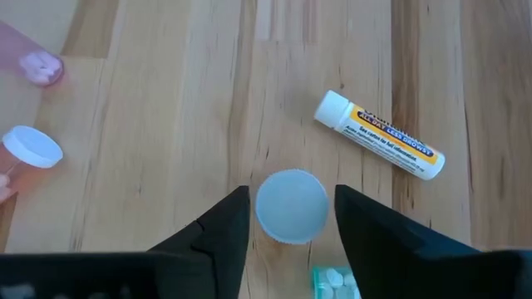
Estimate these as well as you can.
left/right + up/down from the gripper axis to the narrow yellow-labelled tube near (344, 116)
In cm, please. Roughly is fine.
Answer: right: 3, then up: 2
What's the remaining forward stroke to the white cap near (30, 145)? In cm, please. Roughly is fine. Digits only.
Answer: 4
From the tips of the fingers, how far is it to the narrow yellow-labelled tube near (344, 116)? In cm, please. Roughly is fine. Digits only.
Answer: 6
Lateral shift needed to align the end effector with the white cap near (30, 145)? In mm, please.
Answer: left: 138
